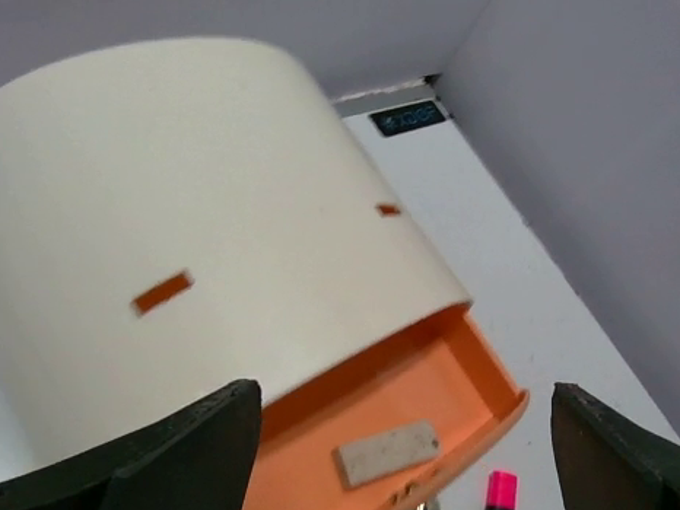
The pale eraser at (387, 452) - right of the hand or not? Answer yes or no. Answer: no
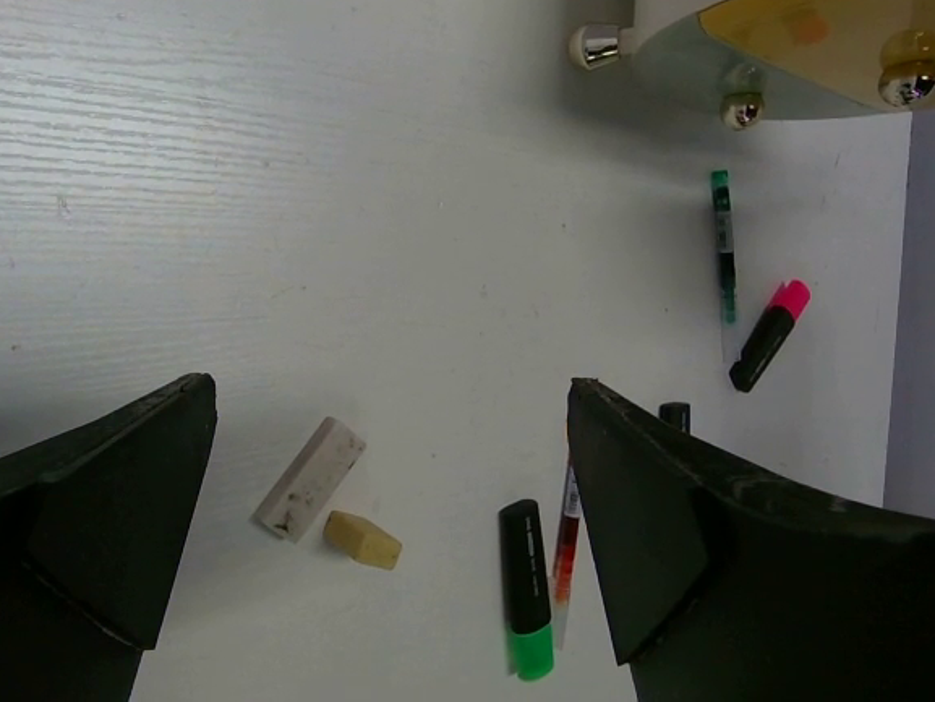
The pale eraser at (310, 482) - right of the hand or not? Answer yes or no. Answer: no
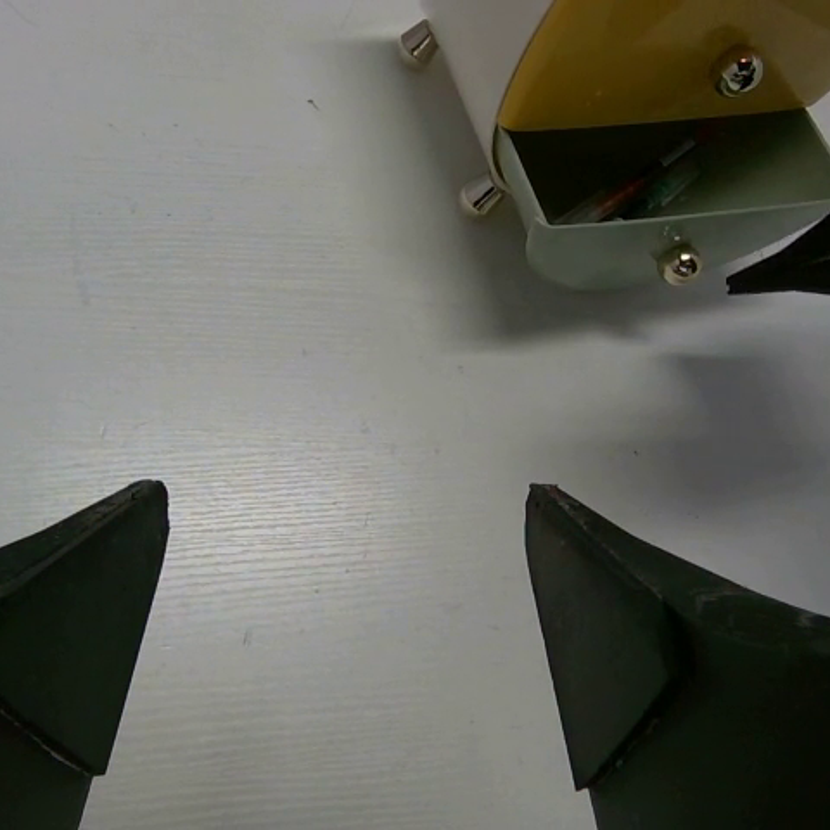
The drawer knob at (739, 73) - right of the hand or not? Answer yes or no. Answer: yes
